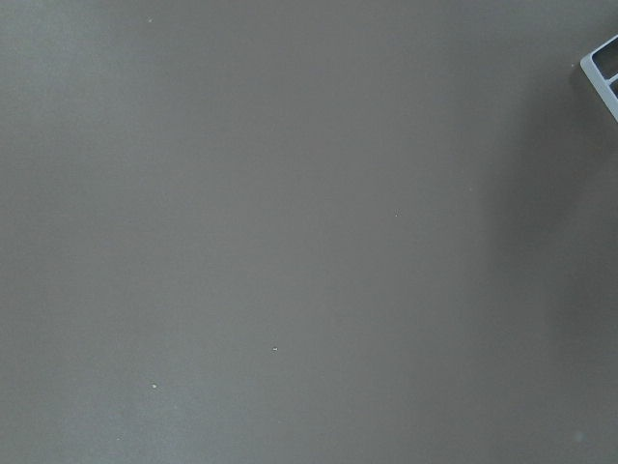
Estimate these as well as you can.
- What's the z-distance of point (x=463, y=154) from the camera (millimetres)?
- 370 mm
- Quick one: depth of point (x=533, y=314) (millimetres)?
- 373 mm
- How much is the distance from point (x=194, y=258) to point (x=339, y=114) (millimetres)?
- 170 mm
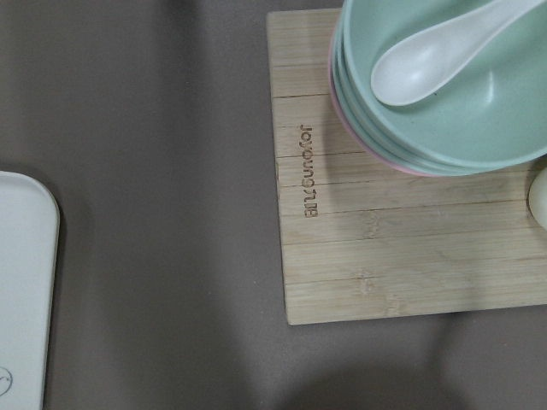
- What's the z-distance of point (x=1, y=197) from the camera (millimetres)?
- 309 mm
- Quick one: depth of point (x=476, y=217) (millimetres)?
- 306 mm
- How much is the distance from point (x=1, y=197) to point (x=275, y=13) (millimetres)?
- 256 mm
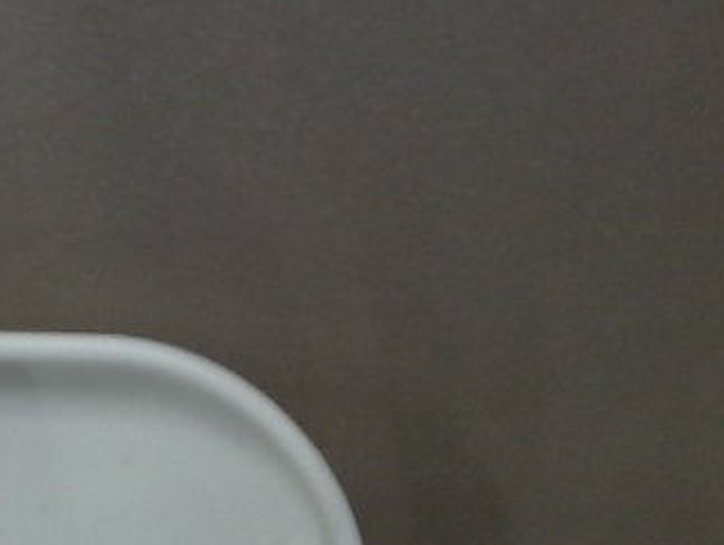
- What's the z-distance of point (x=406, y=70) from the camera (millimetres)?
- 137 mm
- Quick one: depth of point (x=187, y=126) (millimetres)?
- 137 mm
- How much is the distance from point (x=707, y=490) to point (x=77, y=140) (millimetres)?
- 97 mm
